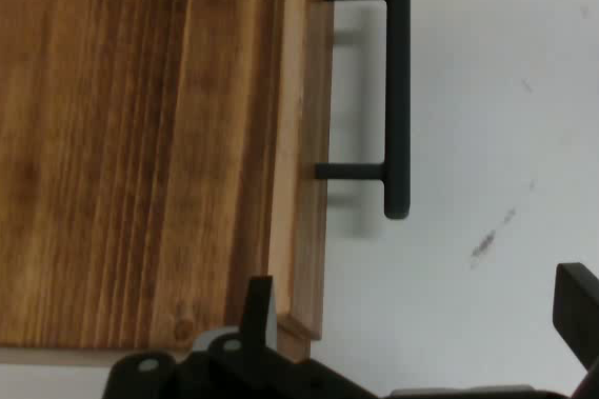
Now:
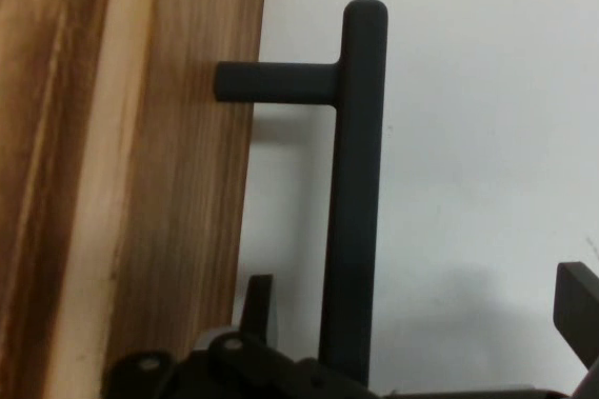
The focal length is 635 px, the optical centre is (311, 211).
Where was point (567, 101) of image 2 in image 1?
[508, 11]
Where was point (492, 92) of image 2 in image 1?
[466, 9]
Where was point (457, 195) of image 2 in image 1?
[448, 64]
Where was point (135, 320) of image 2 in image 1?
[307, 71]
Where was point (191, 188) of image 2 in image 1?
[317, 35]
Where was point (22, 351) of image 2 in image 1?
[275, 62]
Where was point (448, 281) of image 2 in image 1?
[445, 108]
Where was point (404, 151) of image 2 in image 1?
[418, 43]
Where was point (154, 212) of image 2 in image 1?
[310, 30]
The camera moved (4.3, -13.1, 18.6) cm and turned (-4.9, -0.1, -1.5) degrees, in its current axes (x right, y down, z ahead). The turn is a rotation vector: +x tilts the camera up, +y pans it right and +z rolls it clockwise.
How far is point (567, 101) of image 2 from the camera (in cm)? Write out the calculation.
In image 1: (508, 11)
Lens distortion: small
Without the rotation = (508, 11) rotated by (4.9, 0.1, 1.5) degrees = (521, -45)
Parallax in y = -45 - 101 = -146 px
Pixels from centre = -45 - 211 = -256 px
Depth = (focal length * move down - pixels from centre * move ahead) / parallax = (635 * (-13.1) - (-256) * 18.6) / (-146) = (-8318.5 - (-4761.6)) / (-146) = -3556.9 / (-146) = 24.4 cm
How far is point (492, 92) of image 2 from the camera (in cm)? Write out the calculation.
In image 1: (466, 9)
Lens distortion: small
Without the rotation = (466, 9) rotated by (4.9, 0.1, 1.5) degrees = (478, -48)
Parallax in y = -48 - 92 = -140 px
Pixels from centre = -48 - 211 = -259 px
Depth = (focal length * move down - pixels from centre * move ahead) / parallax = (635 * (-13.1) - (-259) * 18.6) / (-140) = (-8318.5 - (-4817.4)) / (-140) = -3501.1 / (-140) = 25.0 cm
